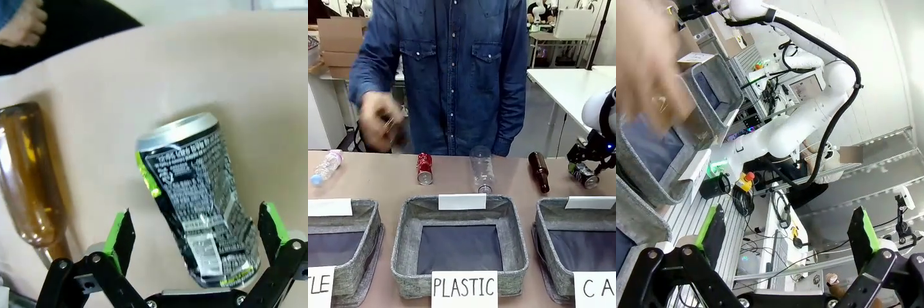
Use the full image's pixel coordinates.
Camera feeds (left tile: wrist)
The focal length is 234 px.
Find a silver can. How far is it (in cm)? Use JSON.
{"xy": [192, 199], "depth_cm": 12.5}
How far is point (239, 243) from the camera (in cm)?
13.4
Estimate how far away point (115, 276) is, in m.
0.082
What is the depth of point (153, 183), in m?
0.127
